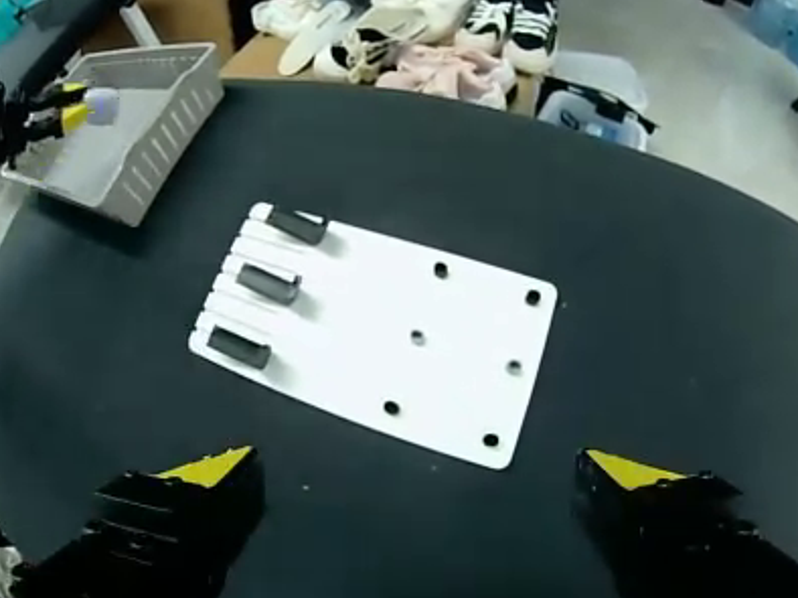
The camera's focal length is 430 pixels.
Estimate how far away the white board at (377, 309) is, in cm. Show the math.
Actual size ≈ 15.9 cm
Edges: (345, 418), (398, 240)
Size in pixels = √((398 − 345)² + (418 − 240)²) = 186 px
Distance = focal length × actual size ÷ size in pixels = 430 × 15.9 ÷ 186 = 36.8 cm
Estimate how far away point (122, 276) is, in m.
0.40
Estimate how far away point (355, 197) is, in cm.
40.4
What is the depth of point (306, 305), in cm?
36.0
